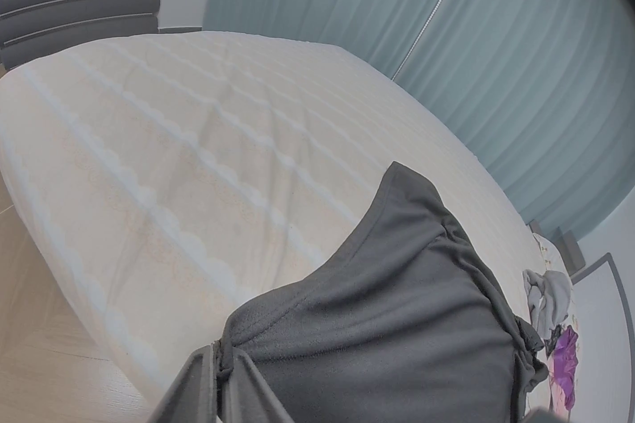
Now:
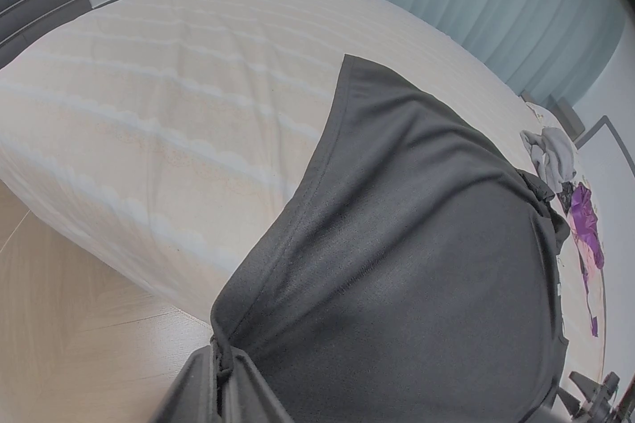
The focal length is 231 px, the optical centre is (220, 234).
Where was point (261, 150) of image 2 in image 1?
[256, 269]
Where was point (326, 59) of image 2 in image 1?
[357, 168]
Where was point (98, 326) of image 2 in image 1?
[42, 347]
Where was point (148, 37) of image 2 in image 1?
[186, 86]
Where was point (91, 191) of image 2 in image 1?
[59, 247]
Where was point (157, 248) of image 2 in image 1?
[106, 341]
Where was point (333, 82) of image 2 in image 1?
[357, 198]
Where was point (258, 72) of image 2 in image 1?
[284, 166]
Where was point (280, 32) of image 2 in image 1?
[319, 124]
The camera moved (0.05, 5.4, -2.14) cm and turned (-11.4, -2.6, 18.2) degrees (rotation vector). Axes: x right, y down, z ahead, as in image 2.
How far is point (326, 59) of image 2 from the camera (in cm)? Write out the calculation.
In image 1: (357, 168)
Lens distortion: too large to triangulate
Depth ≈ 26.1 cm
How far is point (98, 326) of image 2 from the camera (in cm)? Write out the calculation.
In image 1: (42, 347)
Lens distortion: too large to triangulate
Depth ≈ 51.4 cm
